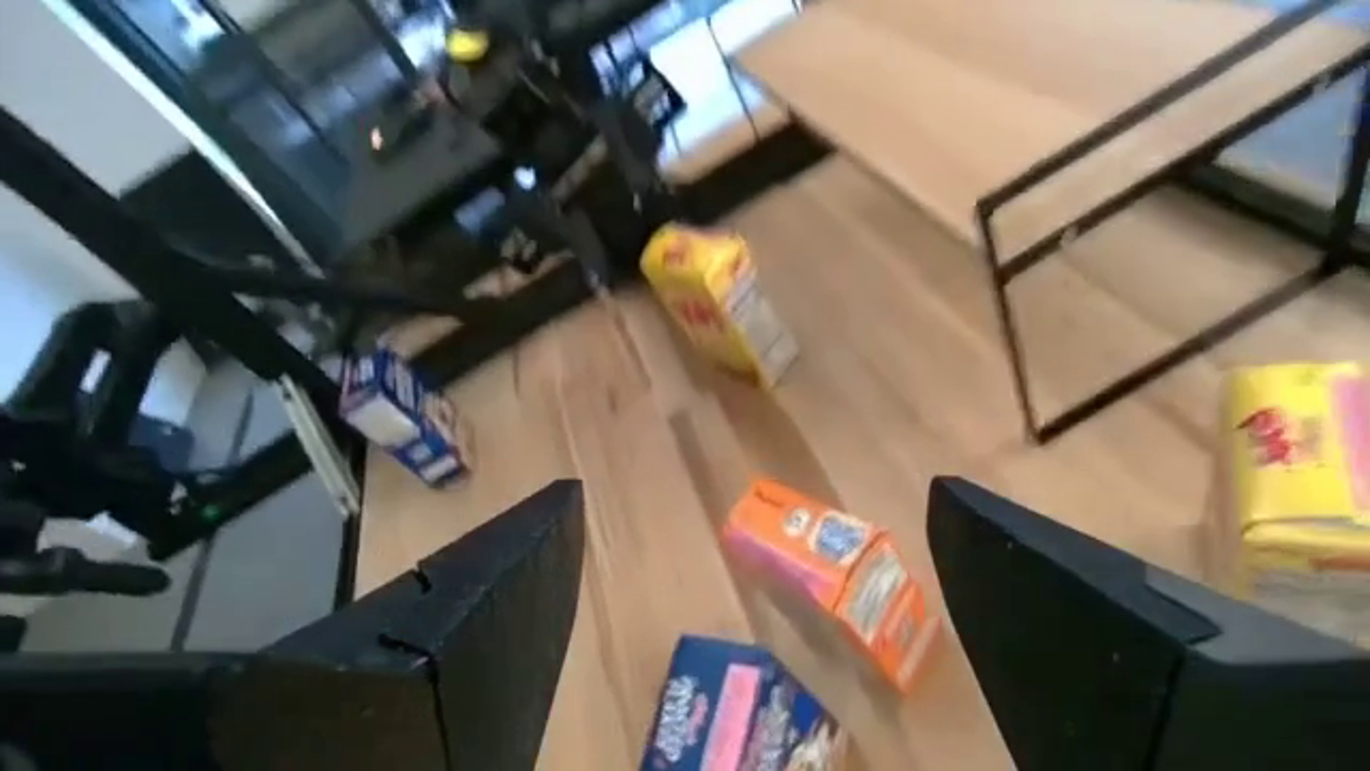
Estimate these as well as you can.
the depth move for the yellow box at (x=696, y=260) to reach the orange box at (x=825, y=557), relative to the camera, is closer
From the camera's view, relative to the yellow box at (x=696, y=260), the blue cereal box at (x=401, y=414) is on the left.
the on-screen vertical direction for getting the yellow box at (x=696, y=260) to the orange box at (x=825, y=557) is down
